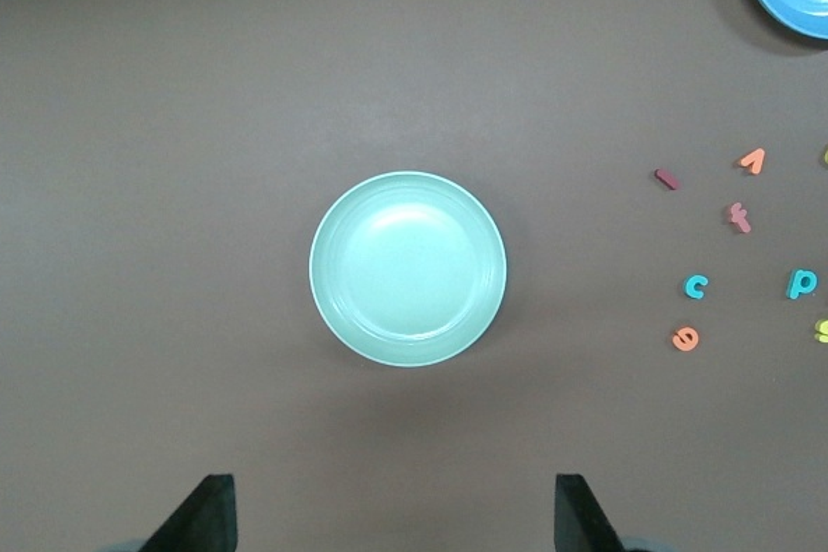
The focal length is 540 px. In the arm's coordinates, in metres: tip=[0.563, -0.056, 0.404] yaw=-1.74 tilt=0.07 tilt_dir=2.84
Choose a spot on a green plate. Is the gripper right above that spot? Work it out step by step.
Green plate: pixel (406, 264)
Spot straight below the gripper: (424, 280)
Error right in the picture ≈ -0.019 m
Error up in the picture ≈ 0.016 m
Picture right, in the arm's axes = (cos(yaw), sin(yaw)) = (cos(-1.74), sin(-1.74)) = (-0.168, -0.986)
Picture up, in the arm's axes = (-sin(yaw), cos(yaw)) = (0.986, -0.168)
Move = error right * picture right + error up * picture up = -0.019 * (-0.168, -0.986) + 0.016 * (0.986, -0.168) = (0.019, 0.016) m
New position = tip + move = (0.563, -0.056) + (0.019, 0.016) = (0.582, -0.040) m
Distance to move = sqrt(0.019^2 + 0.016^2) = 0.025 m
Lined up (within 0.02 m)? 0.025 >= 0.02, so no
